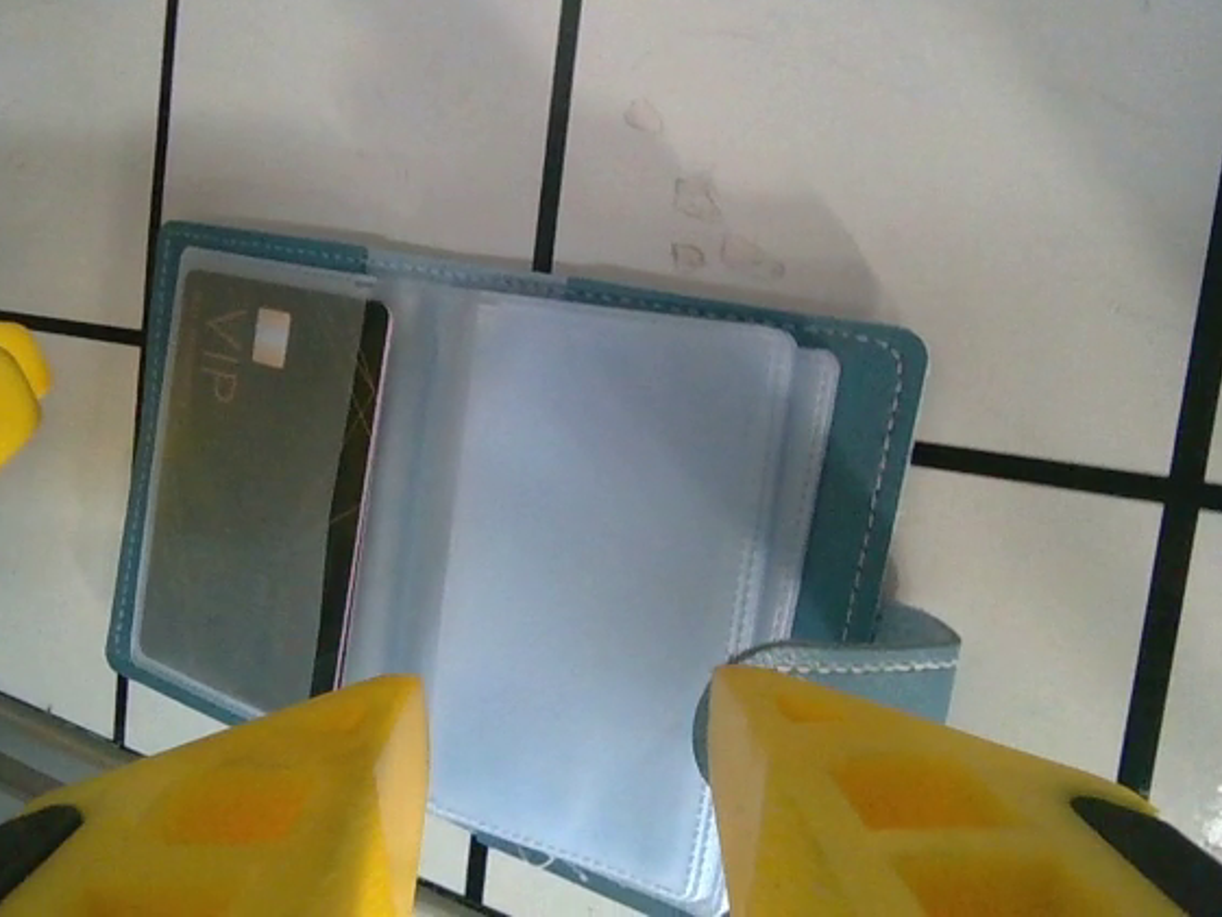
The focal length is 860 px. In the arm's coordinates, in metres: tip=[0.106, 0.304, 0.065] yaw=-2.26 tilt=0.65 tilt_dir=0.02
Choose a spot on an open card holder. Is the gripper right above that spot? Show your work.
Open card holder: pixel (857, 462)
Spot straight below the gripper: (695, 623)
Error right in the image: about 0.025 m
Error up in the image: about 0.025 m
Image right, in the arm's axes = (cos(yaw), sin(yaw)) = (cos(-2.26), sin(-2.26)) = (-0.636, -0.772)
Image up, in the arm's axes = (-sin(yaw), cos(yaw)) = (0.772, -0.636)
Move = error right * image right + error up * image up = 0.025 * (-0.636, -0.772) + 0.025 * (0.772, -0.636) = (0.003, -0.035) m
New position = tip + move = (0.106, 0.304) + (0.003, -0.035) = (0.109, 0.269) m
Length of the move = sqrt(0.003^2 + (-0.035)^2) = 0.035 m
Lined up (within 0.02 m)? 0.035 >= 0.02, so no
